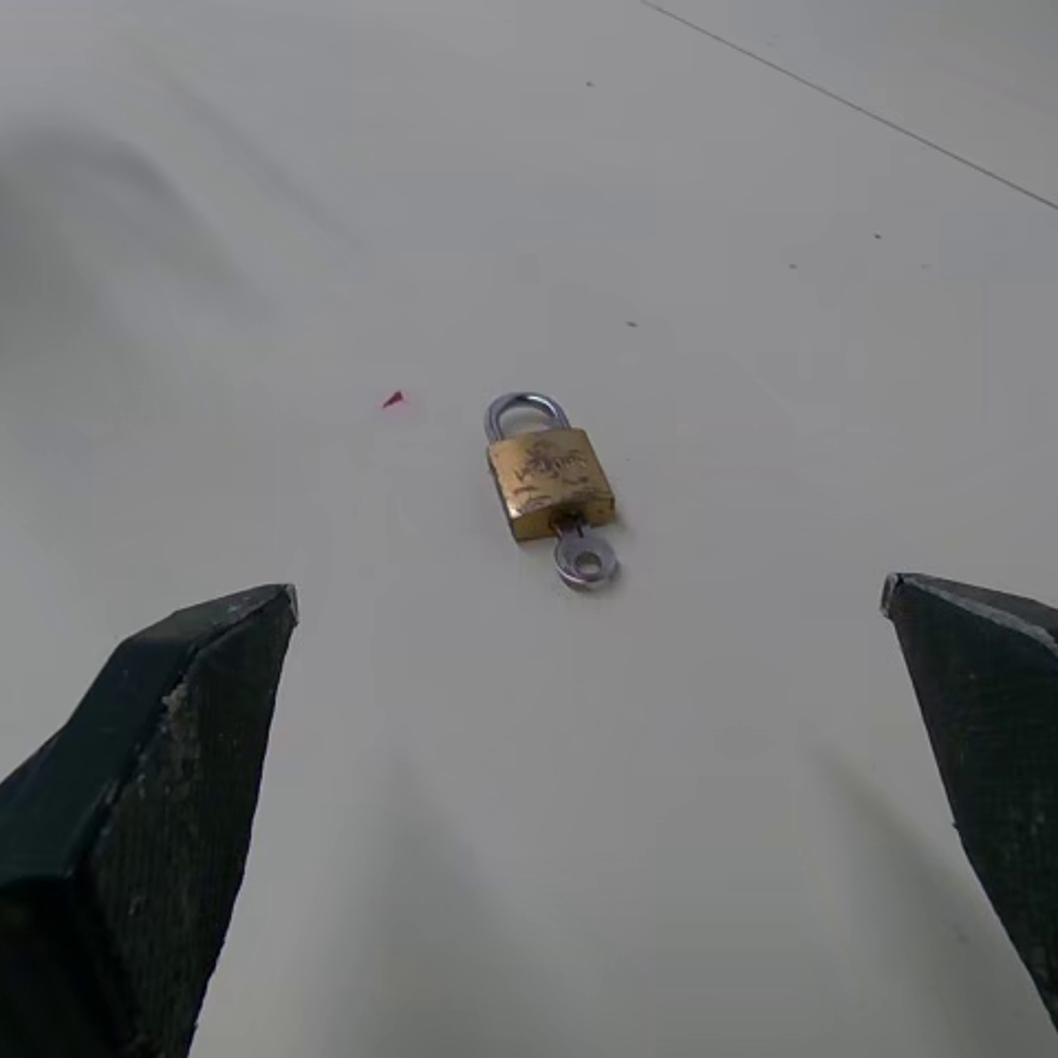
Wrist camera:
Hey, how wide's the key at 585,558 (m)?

about 0.013m

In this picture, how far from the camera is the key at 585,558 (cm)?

about 18.9cm

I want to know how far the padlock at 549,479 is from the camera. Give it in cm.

about 19.2cm

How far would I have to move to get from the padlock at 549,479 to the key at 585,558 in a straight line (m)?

about 0.019m

